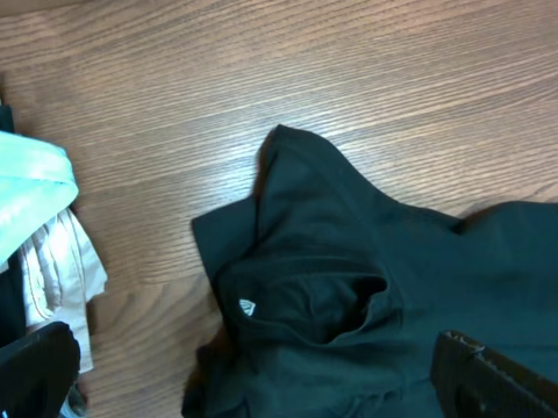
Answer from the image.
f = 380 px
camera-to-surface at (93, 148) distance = 12.3 in
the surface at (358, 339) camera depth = 12.2 in
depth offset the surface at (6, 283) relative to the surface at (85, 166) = -3.1 in
